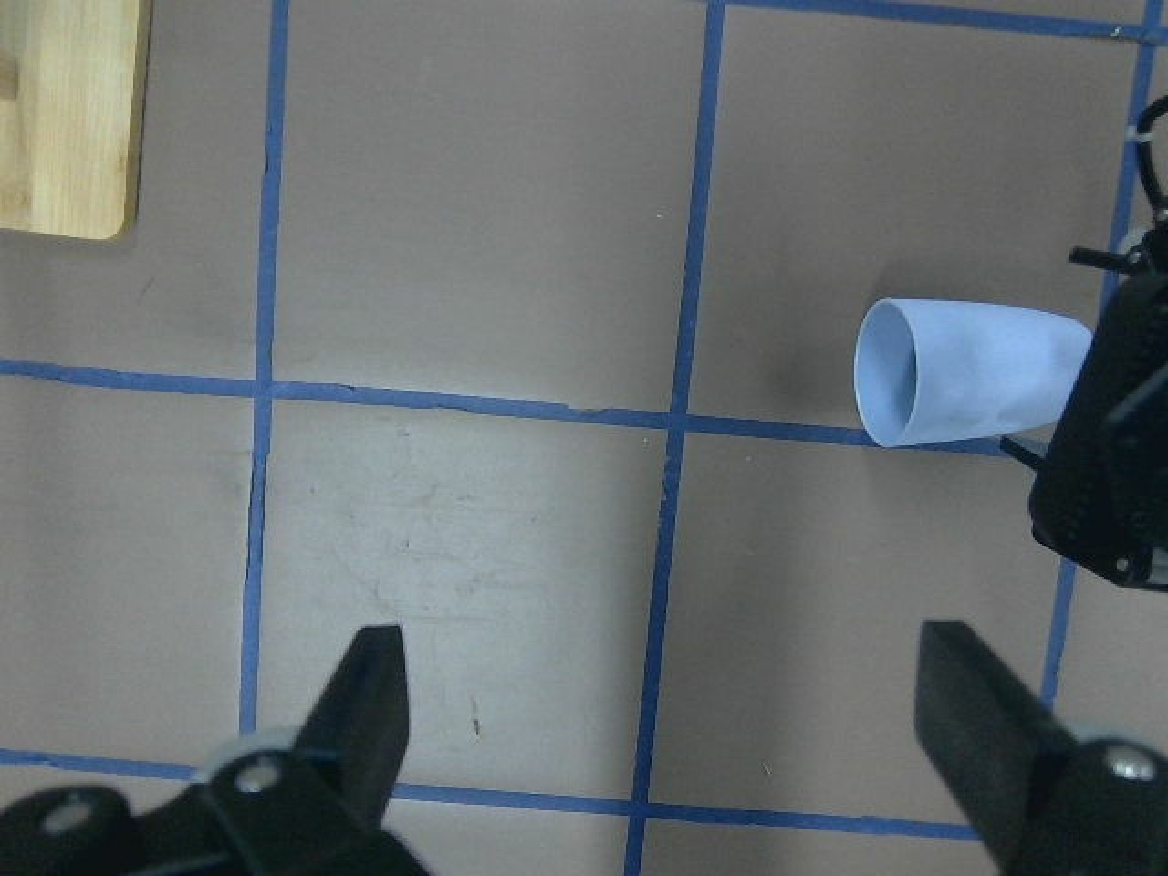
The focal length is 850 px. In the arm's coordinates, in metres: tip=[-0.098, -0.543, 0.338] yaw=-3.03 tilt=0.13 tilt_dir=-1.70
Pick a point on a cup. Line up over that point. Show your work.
Cup: at (946, 369)
Where the gripper would land: (615, 452)
Gap right in the picture ≈ 0.159 m
Gap up in the picture ≈ 0.048 m
Picture right, in the arm's axes = (cos(yaw), sin(yaw)) = (cos(-3.03), sin(-3.03)) = (-0.994, -0.111)
Picture up, in the arm's axes = (-sin(yaw), cos(yaw)) = (0.111, -0.994)
Move = gap right × picture right + gap up × picture up = 0.159 × (-0.994, -0.111) + 0.048 × (0.111, -0.994) = (-0.153, -0.065) m
Goal = tip + move = (-0.098, -0.543) + (-0.153, -0.065) = (-0.251, -0.608) m
Length of the move = √((-0.153)² + (-0.065)²) = 0.166 m
Lined up to begin with (within 0.02 m)? 0.166 ≥ 0.02, so no
